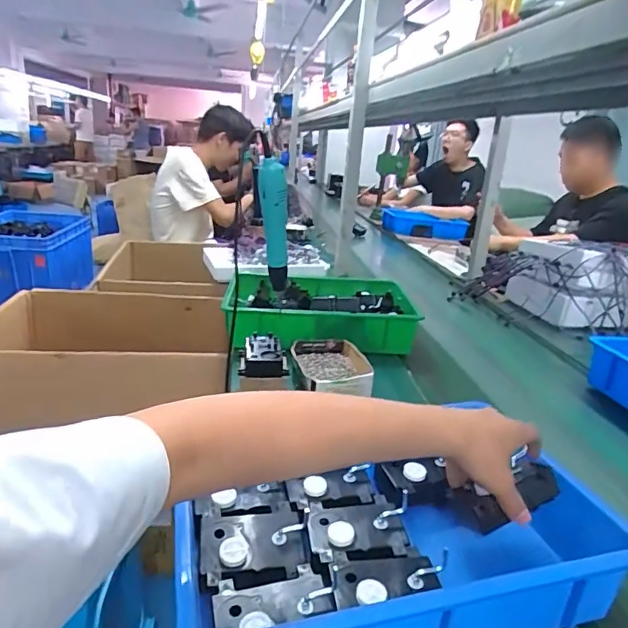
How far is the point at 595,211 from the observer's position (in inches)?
83.87

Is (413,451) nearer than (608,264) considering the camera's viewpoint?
Yes

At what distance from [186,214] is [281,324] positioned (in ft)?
4.42

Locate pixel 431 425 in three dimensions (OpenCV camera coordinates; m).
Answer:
(0.108, 0.103, 0.457)

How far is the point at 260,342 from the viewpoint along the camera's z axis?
34.24 inches

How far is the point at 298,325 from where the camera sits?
40.79 inches

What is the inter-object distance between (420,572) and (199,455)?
0.797 ft

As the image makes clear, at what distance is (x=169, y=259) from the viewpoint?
1758 mm

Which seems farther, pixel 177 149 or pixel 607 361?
pixel 177 149

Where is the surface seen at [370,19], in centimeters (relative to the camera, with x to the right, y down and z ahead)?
(21.6, -112.3, 189.2)

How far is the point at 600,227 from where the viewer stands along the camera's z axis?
208.2cm

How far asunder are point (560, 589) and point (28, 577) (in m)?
0.41

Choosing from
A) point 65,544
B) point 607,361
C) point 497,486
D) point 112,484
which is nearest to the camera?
point 65,544

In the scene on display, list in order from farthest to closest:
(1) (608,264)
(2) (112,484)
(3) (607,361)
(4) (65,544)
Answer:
(1) (608,264)
(3) (607,361)
(2) (112,484)
(4) (65,544)

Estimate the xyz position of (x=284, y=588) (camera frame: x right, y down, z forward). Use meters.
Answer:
(-0.026, 0.244, 0.442)

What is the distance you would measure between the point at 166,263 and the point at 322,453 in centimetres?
138.8

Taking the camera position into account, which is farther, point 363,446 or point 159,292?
point 159,292

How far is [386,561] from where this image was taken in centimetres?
48.1

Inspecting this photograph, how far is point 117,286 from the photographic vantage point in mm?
1471

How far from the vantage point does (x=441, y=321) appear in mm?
2159

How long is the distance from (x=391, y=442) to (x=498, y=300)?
1301 mm

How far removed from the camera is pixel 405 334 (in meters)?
1.06

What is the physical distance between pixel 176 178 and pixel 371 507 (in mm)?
1812
